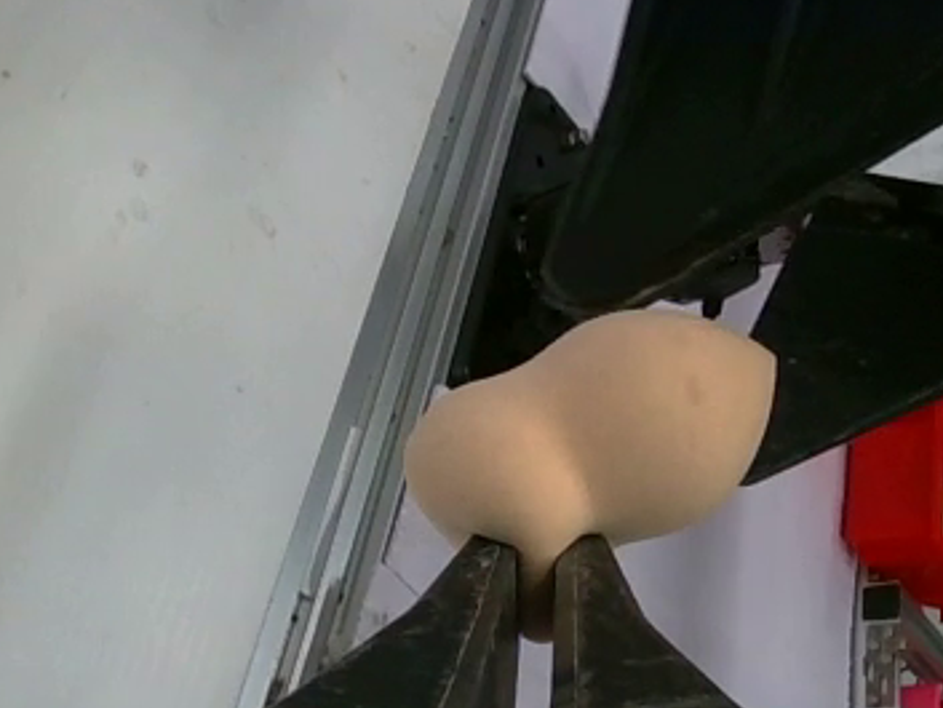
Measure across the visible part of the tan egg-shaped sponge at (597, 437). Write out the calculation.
Real size: about 4.9 cm
Endpoints: (457, 543), (735, 335)
Apparent size = sqrt((735 - 457)^2 + (543 - 335)^2) = 347 px
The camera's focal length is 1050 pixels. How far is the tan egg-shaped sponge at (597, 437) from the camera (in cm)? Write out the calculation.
Distance from the camera = focal length * real size / apparent size = 1050 * 4.9 / 347 = 14.8 cm
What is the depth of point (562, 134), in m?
0.569
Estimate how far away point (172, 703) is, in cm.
32.5
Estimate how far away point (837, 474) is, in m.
0.855
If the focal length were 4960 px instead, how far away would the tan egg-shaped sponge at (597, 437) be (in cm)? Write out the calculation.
Distance from the camera = focal length * real size / apparent size = 4960 * 4.9 / 347 = 70.0 cm
